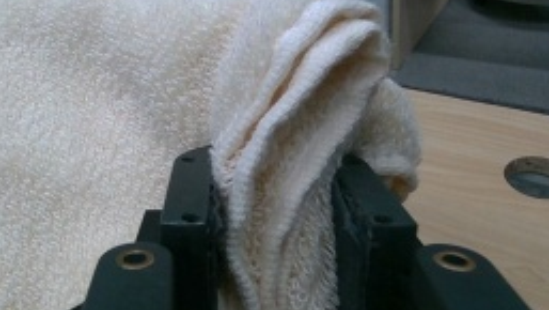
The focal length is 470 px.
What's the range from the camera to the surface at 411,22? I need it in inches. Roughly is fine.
Roughly 62 in from the viewpoint.

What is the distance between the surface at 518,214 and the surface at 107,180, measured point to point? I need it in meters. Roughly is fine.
Just about 0.34 m.

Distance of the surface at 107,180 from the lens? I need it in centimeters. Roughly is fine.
10 cm or so.

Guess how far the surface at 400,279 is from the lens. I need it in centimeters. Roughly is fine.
Roughly 8 cm from the viewpoint.

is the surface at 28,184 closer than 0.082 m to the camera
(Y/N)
N

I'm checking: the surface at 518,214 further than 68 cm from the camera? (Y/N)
N

